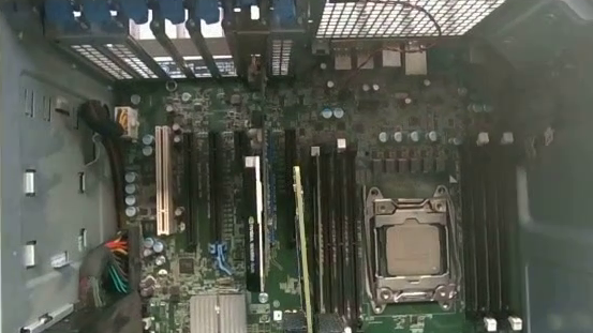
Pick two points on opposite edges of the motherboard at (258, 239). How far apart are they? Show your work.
True size ≈ 26.1 cm
Opposite edges: (141, 248), (462, 226)
Size in the image = sqrt((462 - 141)^2 + (248 - 226)^2) = 322 px
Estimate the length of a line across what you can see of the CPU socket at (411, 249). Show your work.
True size ≈ 8.2 cm
Opposite edges: (409, 200), (414, 301)
Size in the image = sqrt((414 - 409)^2 + (301 - 200)^2) = 101 px
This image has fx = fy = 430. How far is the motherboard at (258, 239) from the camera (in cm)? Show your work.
Distance from the camera = focal length * true size / size in the image = 430 * 26.1 / 322 = 34.9 cm
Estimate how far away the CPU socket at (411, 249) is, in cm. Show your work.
Distance from the camera = focal length * true size / size in the image = 430 * 8.2 / 101 = 34.9 cm
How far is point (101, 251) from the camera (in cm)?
28.6
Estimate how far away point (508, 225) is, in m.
0.350
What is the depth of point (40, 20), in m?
0.235
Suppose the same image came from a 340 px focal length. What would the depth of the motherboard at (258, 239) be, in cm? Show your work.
Distance from the camera = focal length * true size / size in the image = 340 * 26.1 / 322 = 27.6 cm
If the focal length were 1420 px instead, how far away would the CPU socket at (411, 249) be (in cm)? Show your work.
Distance from the camera = focal length * true size / size in the image = 1420 * 8.2 / 101 = 115.3 cm
